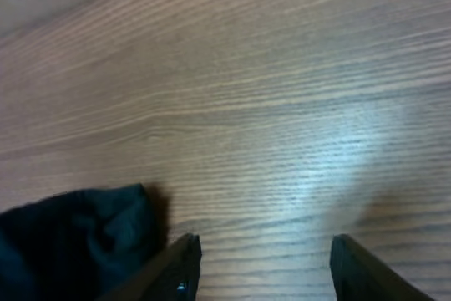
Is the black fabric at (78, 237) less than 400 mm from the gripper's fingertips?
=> yes
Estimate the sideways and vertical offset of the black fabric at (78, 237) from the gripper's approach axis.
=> 167 mm left / 101 mm down
